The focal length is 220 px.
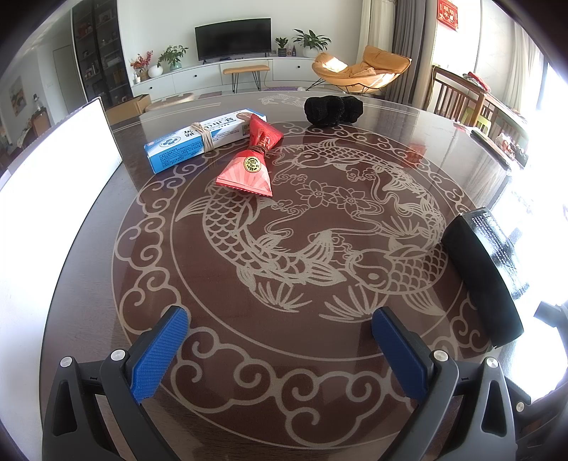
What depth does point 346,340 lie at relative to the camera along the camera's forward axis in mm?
101

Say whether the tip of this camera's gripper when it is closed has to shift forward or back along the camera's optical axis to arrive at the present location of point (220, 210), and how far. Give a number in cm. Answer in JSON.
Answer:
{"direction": "forward", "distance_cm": 2.5}

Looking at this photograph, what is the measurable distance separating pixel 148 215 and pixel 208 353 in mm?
120

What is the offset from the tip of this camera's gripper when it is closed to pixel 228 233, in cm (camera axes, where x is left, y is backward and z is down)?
(3.3, -1.2, -4.3)

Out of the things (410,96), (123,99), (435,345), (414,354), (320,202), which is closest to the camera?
(414,354)

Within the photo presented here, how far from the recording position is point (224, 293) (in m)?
0.12

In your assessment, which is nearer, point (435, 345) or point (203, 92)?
point (435, 345)

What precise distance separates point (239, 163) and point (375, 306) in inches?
5.24

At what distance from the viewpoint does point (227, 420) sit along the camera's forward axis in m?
0.08

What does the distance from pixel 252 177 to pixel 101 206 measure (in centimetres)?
16.1

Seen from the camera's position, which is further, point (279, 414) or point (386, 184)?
point (386, 184)

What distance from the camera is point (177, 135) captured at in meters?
0.19

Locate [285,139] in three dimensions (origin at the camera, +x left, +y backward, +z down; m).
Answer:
(-0.009, -0.221, -0.116)

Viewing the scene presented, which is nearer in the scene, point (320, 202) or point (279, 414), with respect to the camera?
point (279, 414)

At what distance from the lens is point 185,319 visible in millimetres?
102

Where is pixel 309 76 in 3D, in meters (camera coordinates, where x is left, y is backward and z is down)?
(-0.372, -1.945, -1.948)

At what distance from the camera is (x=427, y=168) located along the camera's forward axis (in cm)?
20.1

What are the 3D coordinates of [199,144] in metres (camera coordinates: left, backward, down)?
(0.079, -0.195, -0.102)

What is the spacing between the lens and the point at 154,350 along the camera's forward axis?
71mm

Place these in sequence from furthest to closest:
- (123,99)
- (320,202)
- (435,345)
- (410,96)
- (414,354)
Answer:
1. (123,99)
2. (410,96)
3. (320,202)
4. (435,345)
5. (414,354)

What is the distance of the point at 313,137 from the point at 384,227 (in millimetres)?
140

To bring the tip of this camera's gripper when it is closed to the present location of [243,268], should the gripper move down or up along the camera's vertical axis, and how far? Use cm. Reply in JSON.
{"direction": "up", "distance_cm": 2.1}

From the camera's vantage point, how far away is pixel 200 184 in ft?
0.58

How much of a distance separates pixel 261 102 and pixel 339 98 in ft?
0.52

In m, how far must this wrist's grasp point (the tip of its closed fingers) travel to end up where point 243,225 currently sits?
0.06

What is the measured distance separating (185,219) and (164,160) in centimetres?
8.2

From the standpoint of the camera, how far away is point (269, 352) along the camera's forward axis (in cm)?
9.9
